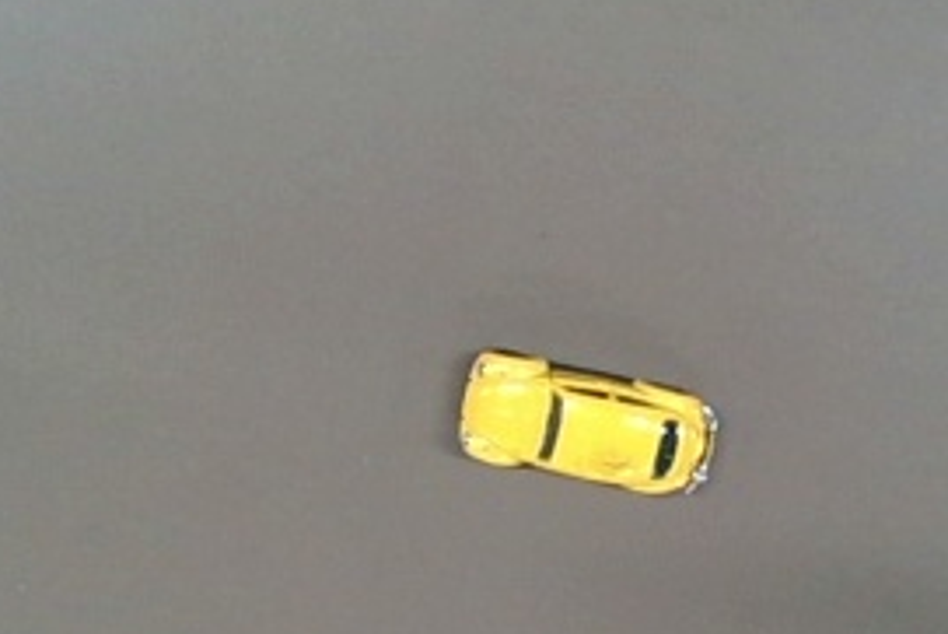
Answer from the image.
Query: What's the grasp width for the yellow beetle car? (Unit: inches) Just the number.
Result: 1.8
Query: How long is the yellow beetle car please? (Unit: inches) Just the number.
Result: 4.3
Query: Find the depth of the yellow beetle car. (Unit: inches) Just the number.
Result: 22.3
